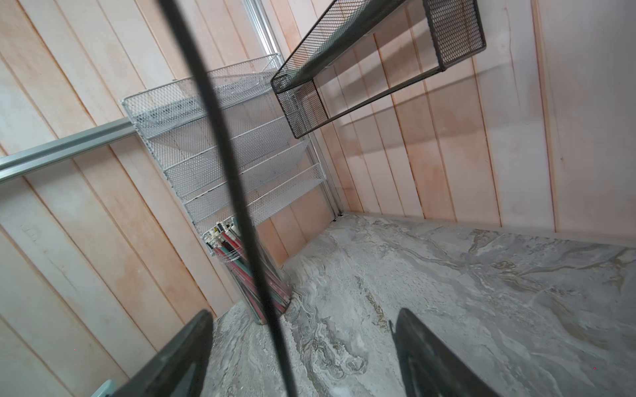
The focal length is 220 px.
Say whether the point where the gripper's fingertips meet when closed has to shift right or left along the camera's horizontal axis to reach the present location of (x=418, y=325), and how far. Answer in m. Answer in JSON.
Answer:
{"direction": "right", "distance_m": 0.042}

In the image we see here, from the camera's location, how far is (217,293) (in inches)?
22.99

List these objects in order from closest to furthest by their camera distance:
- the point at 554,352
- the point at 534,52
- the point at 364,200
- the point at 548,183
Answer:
the point at 554,352 → the point at 534,52 → the point at 548,183 → the point at 364,200

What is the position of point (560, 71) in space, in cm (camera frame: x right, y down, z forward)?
(31.2, -13.8, 26.8)

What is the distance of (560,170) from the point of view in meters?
0.304

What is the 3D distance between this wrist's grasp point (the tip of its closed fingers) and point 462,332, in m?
0.261

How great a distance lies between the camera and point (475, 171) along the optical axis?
0.385 metres

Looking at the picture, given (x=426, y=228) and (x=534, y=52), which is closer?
(x=534, y=52)

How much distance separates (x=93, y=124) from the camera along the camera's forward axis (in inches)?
18.28

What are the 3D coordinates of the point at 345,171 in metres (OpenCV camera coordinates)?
(0.128, -0.062, 0.652)

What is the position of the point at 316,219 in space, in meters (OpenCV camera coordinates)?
(0.047, 0.078, 0.720)

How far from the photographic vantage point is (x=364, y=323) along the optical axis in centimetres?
32.0

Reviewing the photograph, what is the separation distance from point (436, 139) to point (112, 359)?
2.592 feet

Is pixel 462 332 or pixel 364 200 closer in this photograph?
pixel 462 332

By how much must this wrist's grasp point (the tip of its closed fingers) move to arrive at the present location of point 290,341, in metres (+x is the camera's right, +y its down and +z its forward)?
(-0.018, 0.167, 0.255)

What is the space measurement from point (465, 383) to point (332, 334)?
1.011ft

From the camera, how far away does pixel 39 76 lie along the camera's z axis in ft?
1.393

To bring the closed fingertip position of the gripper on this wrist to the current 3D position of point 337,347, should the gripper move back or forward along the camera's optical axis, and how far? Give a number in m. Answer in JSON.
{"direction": "forward", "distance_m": 0.212}

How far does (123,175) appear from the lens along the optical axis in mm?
487

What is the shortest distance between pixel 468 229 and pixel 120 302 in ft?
2.339

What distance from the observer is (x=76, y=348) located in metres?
0.451

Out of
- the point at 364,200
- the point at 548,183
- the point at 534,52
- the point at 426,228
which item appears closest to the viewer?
the point at 534,52

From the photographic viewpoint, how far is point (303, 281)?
473 millimetres

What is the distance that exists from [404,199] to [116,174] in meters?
0.647

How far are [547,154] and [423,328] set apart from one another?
387 millimetres

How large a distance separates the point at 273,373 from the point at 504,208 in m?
0.441

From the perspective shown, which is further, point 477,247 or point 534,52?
point 477,247
